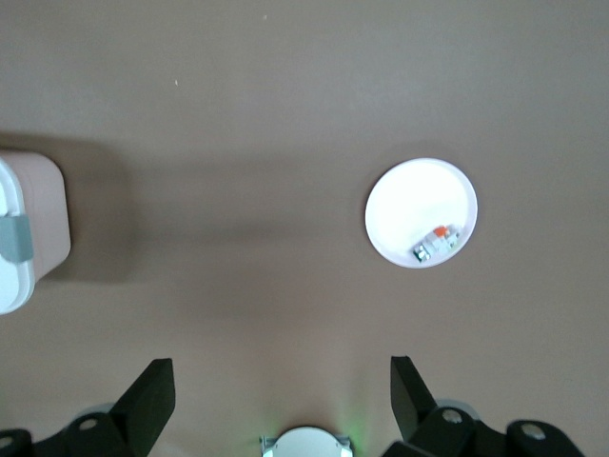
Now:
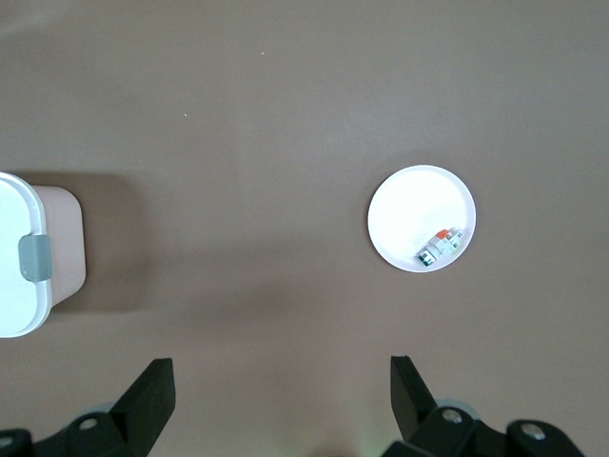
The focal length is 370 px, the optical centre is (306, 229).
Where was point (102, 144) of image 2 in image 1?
[84, 108]
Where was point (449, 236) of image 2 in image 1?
[447, 235]
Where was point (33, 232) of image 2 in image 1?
[10, 213]
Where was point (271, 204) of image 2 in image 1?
[266, 186]
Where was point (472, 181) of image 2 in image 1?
[477, 178]
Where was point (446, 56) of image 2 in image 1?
[470, 38]
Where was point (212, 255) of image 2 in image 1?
[202, 234]
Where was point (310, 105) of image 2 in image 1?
[315, 82]
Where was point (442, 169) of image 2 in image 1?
[447, 164]
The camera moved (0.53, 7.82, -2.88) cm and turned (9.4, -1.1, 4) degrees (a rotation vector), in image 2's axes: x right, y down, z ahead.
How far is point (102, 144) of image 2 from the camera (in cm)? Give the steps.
In image 1: (84, 108)
Lens distortion: small
Corrected for the turn = (84, 108) rotated by (-9.4, 1.1, -4) degrees = (96, 188)
Parallax in y = 188 − 144 = 44 px
Pixels from centre = 188 − 229 = -41 px
Depth = (focal length × move down − pixels from centre × move ahead) / parallax = (370 × 7.82 − (-41) × (-2.88)) / 44 = (2893.4 − 118.08) / 44 = 2775.32 / 44 = 63.1 cm
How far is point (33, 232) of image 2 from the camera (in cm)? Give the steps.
In image 1: (10, 213)
Lens distortion: small
Corrected for the turn = (10, 213) rotated by (-9.4, 1.1, -4) degrees = (20, 294)
Parallax in y = 294 − 232 = 62 px
Pixels from centre = 294 − 229 = 65 px
Depth = (focal length × move down − pixels from centre × move ahead) / parallax = (370 × 7.82 − 65 × (-2.88)) / 62 = (2893.4 − (-187.2)) / 62 = 3080.6 / 62 = 49.7 cm
